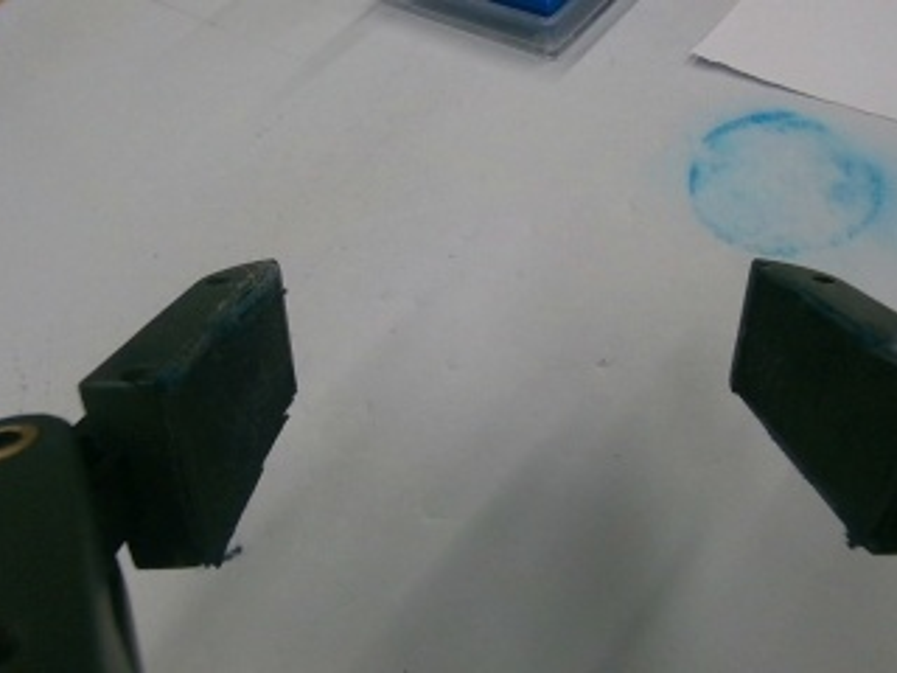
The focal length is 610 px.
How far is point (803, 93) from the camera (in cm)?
16.8
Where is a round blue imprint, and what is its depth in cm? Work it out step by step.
Location: (786, 189)
Opposite edges: (702, 146), (865, 228)
Span in pixels = √((865 - 702)² + (228 - 146)²) = 182 px
Actual span ≈ 4.6 cm
Depth = focal length × actual span / span in pixels = 610 × 4.6 / 182 = 15.4 cm
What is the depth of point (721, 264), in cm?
14.7
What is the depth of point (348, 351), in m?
0.16
